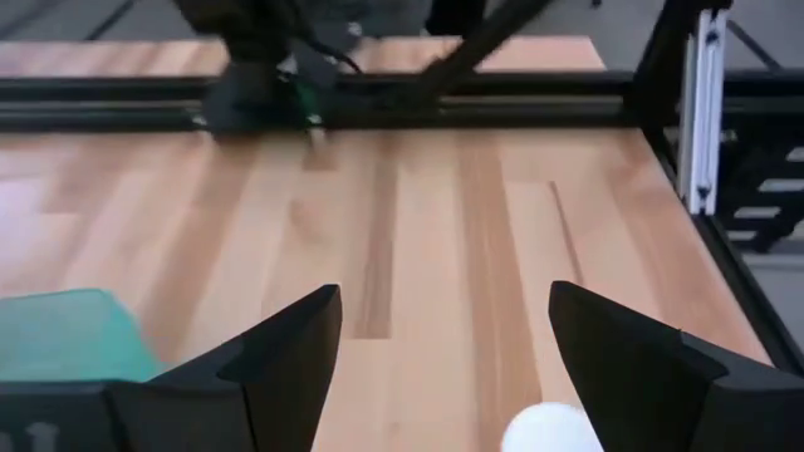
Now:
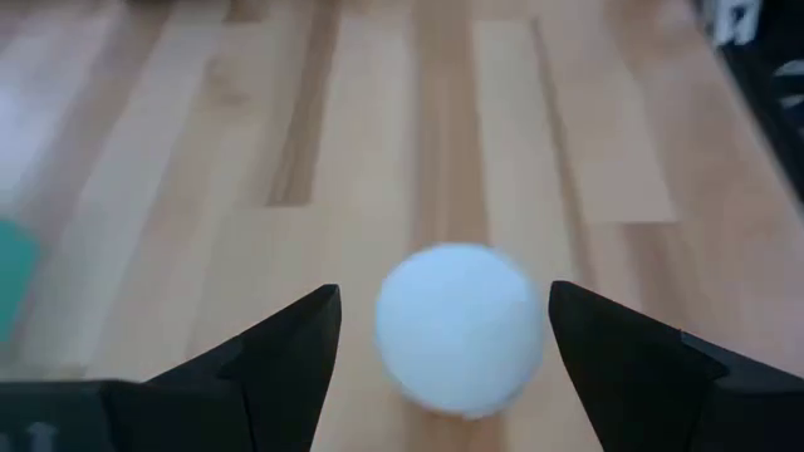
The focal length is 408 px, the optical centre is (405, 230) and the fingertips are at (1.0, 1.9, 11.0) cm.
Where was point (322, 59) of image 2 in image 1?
[387, 207]
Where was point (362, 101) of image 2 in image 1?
[423, 246]
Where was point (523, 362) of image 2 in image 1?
out of view
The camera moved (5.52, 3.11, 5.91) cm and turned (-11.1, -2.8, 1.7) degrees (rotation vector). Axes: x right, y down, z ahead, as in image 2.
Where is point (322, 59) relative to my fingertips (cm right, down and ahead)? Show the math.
Match in image 1: (387, 207)
Lens distortion: small
Corrected for the turn = (387, 207) rotated by (11.1, 2.8, -1.7) degrees = (405, 126)
Parallax in x = 405 - 322 = 83 px
Pixels from centre = 405 - 405 = 0 px
Depth = (focal length * move right - pixels from centre * move ahead) / parallax = (408 * 5.52 - 0 * 5.91) / 83 = (2252.16 - 0) / 83 = 2252.16 / 83 = 27.1 cm
Right of the camera = (x - centre x) * depth / focal length = (322 - 405) * 27.1 / 408 = -5.5 cm
Down from the camera = (y - centre y) * depth / focal length = (59 - 230) * 27.1 / 408 = -11.4 cm
From the fingertips = (right, down, depth) - fingertips = (-5.5, -11.4, 27.1) - (1.0, 1.9, 11.0) = (-6.5, -13.3, 16.1) cm
Is that point where the fingertips would close? no
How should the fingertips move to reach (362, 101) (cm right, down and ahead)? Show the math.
Match in image 1: (423, 246)
Lens distortion: small
Corrected for the turn = (423, 246) rotated by (11.1, 2.8, -1.7) degrees = (443, 166)
Parallax in x = 443 - 362 = 81 px
Pixels from centre = 443 - 405 = 38 px
Depth = (focal length * move right - pixels from centre * move ahead) / parallax = (408 * 5.52 - 38 * 5.91) / 81 = (2252.16 - 224.58) / 81 = 2027.58 / 81 = 25.0 cm
Right of the camera = (x - centre x) * depth / focal length = (362 - 405) * 25.0 / 408 = -2.6 cm
Down from the camera = (y - centre y) * depth / focal length = (101 - 230) * 25.0 / 408 = -7.9 cm
From the fingertips = (right, down, depth) - fingertips = (-2.6, -7.9, 25.0) - (1.0, 1.9, 11.0) = (-3.6, -9.8, 14.0) cm
Is that point where the fingertips would close? no
